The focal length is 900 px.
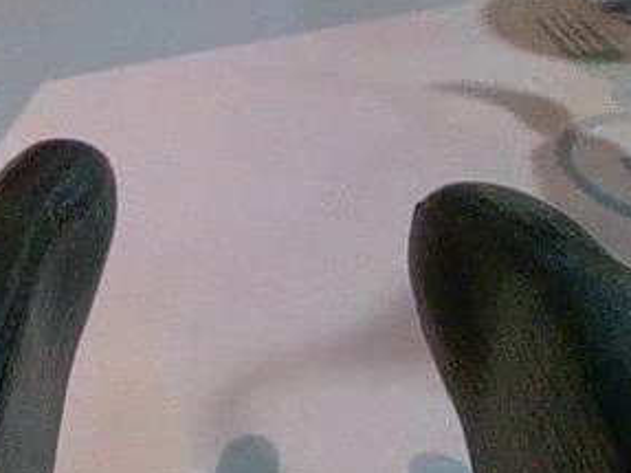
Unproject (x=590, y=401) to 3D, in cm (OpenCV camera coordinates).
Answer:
(2.0, 1.2, 7.1)

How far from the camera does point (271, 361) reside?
0.910 feet

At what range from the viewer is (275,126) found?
0.381 m

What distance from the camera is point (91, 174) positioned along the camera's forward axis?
0.097 meters

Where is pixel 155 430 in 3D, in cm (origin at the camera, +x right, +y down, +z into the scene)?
(-4.5, 5.4, 25.5)

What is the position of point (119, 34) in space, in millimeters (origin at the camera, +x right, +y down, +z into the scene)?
(-100, -104, 447)

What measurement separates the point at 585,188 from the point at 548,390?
11.42 inches

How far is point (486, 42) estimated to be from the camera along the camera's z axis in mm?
446

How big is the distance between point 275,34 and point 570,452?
0.397 metres

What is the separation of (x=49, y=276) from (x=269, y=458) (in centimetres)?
18.2

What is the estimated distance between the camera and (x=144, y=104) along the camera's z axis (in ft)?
1.286

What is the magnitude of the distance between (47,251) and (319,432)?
0.189 m

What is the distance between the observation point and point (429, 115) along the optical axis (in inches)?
15.41

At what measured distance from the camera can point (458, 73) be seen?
0.421 m

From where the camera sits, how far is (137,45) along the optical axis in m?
0.436

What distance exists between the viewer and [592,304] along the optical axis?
0.251 feet

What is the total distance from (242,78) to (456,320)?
328mm
